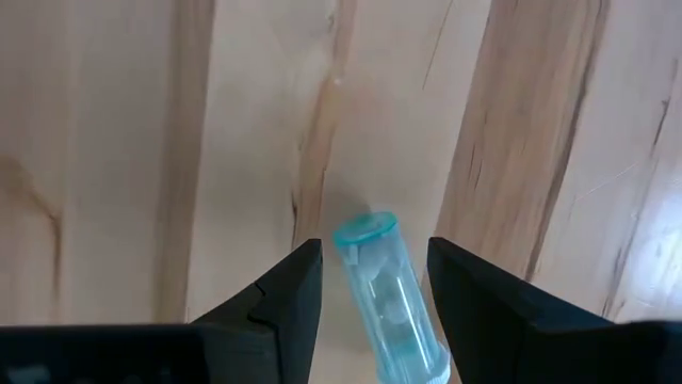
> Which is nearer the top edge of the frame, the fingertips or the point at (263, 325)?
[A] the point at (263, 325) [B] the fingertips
[B]
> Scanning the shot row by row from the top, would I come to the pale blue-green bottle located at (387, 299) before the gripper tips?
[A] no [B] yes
[A]
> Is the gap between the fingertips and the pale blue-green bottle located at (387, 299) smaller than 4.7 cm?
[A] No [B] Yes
[B]
